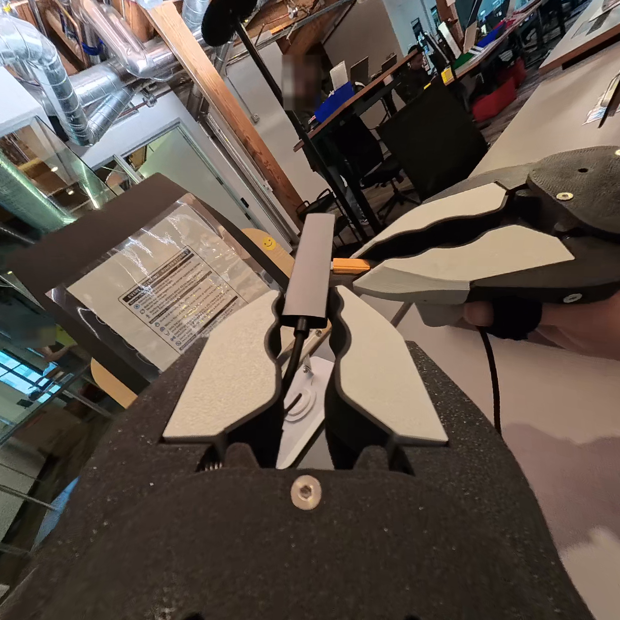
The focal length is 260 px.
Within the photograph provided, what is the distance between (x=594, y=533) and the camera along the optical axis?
221mm

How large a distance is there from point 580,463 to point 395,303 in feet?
1.327

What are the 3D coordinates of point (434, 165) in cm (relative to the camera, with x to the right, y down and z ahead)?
(61.4, -71.2, 128.0)

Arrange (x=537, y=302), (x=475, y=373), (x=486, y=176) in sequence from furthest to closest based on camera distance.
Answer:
(x=475, y=373) > (x=486, y=176) > (x=537, y=302)

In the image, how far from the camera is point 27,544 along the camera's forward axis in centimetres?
244.1

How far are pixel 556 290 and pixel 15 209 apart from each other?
551.6 centimetres

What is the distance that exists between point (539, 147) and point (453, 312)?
107.7cm

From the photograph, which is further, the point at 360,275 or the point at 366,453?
the point at 360,275

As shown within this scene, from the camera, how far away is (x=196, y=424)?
6.5 cm

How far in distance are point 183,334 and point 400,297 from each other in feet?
1.166

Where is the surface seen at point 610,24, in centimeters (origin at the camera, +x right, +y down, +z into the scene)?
(127.3, -121.2, 110.4)

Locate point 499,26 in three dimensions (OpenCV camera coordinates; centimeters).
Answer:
(261.5, -390.2, 358.6)

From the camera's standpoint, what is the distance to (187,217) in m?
0.414

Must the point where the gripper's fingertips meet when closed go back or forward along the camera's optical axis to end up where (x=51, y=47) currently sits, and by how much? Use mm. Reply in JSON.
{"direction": "forward", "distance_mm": 1673}

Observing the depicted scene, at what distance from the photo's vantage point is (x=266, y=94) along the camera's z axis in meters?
4.741

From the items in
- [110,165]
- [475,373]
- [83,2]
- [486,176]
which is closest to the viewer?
[486,176]

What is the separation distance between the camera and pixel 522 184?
14.0 cm

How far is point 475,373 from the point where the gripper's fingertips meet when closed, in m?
0.356

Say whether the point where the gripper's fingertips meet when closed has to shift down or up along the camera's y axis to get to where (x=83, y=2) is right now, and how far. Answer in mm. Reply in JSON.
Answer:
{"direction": "up", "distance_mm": 2498}

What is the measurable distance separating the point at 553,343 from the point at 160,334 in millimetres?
547

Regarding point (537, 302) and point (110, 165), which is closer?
point (537, 302)

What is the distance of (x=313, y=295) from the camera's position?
0.417ft

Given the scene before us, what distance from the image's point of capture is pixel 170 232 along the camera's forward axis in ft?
1.332

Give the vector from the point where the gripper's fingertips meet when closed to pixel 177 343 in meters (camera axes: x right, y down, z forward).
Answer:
(-0.197, 0.059, 0.245)

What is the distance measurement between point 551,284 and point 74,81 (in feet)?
12.368

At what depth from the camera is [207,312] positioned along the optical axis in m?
0.410

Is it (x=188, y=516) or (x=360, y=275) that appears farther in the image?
(x=360, y=275)
